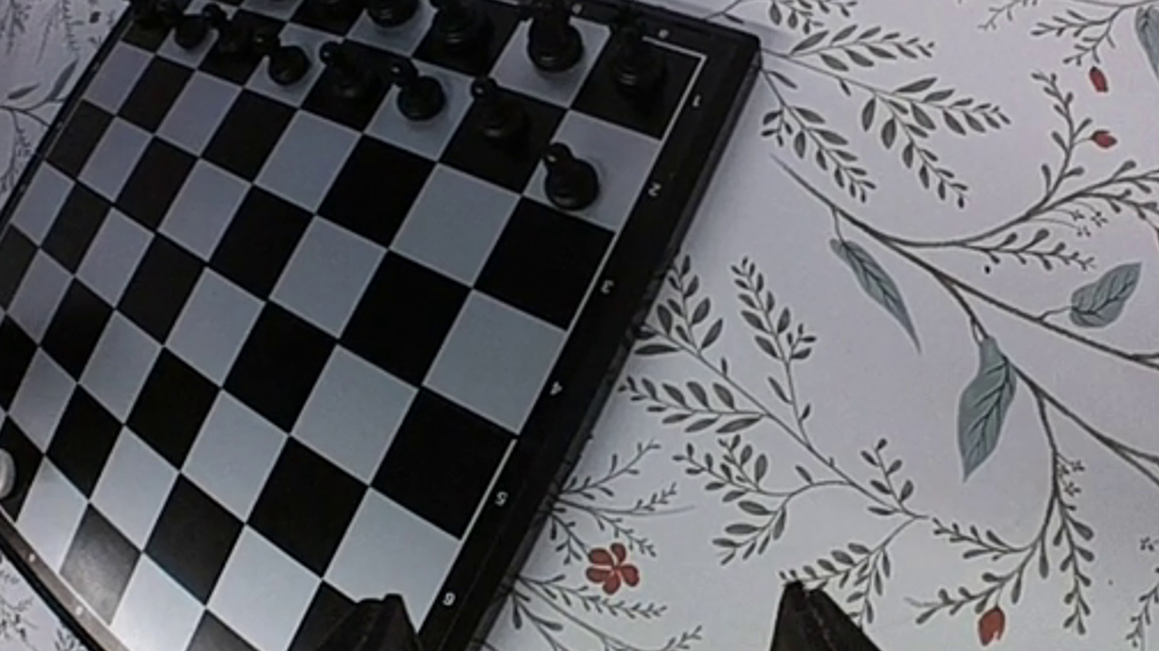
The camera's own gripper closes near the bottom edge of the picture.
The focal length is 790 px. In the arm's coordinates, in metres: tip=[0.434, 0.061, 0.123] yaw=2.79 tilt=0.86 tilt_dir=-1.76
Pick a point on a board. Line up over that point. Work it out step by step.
Board: at (290, 357)
Going straight down, the gripper lands at: (668, 589)
Offset right in the picture ~ -0.110 m
Offset up in the picture ~ 0.068 m
Picture right, in the arm's axes = (cos(yaw), sin(yaw)) = (cos(2.79), sin(2.79)) = (-0.939, 0.344)
Picture up, in the arm's axes = (-sin(yaw), cos(yaw)) = (-0.344, -0.939)
Move = offset right * picture right + offset up * picture up = -0.110 * (-0.939, 0.344) + 0.068 * (-0.344, -0.939) = (0.080, -0.102) m
Target = tip + move = (0.434, 0.061) + (0.080, -0.102) = (0.514, -0.041) m
Length of the move = sqrt(0.080**2 + (-0.102)**2) = 0.130 m
Lined up before moving (within 0.02 m)? 0.130 >= 0.02, so no
